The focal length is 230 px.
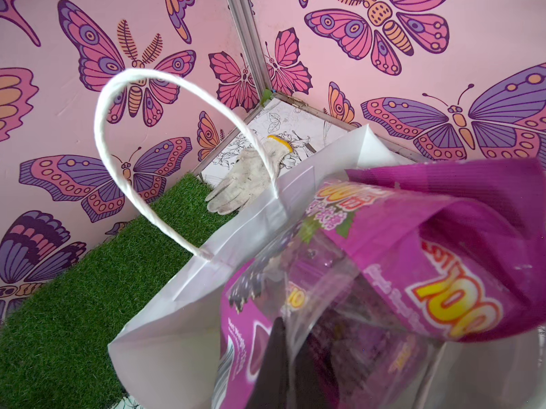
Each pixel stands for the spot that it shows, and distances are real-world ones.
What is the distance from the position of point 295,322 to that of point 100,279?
0.541 m

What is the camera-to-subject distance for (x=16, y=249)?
1.442ft

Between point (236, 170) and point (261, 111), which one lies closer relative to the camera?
point (236, 170)

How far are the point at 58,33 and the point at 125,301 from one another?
41.7cm

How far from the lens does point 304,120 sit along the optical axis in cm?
55.4

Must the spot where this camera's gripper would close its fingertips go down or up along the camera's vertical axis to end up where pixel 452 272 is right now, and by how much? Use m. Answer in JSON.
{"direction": "up", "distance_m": 0.027}

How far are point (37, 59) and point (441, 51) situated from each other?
1.899 feet

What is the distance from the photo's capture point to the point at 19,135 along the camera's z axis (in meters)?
0.370

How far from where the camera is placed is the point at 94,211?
1.653ft

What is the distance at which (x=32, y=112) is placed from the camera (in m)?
0.367

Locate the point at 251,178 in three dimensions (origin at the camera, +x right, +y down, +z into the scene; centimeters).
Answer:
(-4.6, -5.5, 50.8)

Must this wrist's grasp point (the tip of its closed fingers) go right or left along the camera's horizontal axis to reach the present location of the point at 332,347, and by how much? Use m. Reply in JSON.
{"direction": "right", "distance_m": 0.017}

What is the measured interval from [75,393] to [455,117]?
0.750 m

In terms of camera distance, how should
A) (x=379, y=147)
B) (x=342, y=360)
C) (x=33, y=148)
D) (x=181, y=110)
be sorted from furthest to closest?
(x=181, y=110) > (x=33, y=148) > (x=379, y=147) > (x=342, y=360)

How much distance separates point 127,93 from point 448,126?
582 mm

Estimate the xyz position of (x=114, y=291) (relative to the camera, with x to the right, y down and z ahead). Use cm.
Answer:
(-30.3, 15.6, 46.4)

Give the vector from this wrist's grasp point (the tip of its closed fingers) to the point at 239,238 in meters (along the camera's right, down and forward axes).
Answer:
(-0.026, -0.027, 0.061)

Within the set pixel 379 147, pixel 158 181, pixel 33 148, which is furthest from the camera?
pixel 158 181

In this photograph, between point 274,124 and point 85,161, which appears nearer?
point 85,161

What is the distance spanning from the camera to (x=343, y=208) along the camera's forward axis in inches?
3.81

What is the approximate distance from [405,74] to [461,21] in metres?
0.098

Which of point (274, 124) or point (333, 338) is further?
point (274, 124)

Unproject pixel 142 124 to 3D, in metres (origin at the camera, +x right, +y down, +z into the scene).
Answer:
(-0.267, -0.154, 0.488)

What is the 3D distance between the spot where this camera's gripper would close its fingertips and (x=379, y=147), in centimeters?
12.3

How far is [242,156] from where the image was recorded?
52.6 centimetres

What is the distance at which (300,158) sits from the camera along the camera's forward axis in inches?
19.99

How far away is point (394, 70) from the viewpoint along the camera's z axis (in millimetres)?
378
